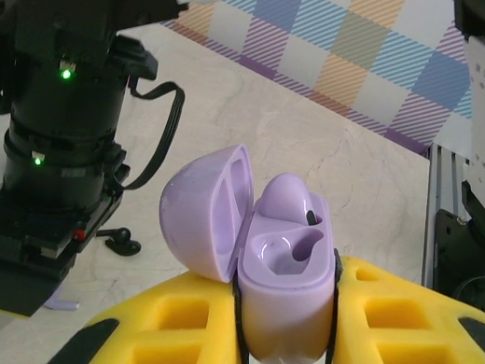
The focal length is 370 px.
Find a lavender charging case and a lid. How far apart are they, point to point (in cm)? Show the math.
Lavender charging case: at (218, 233), depth ≈ 7.2 cm
Lid: at (206, 203), depth ≈ 6.9 cm
Gap in the image plane ≈ 0.7 cm
Depth gap = 7.2 - 6.9 = 0.3 cm
Distance = √(gap in the image plane² + depth gap²) = √(0.7² + 0.3²) = 0.8 cm
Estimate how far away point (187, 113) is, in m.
0.55
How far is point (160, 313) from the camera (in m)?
0.07
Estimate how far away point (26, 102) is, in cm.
19.3
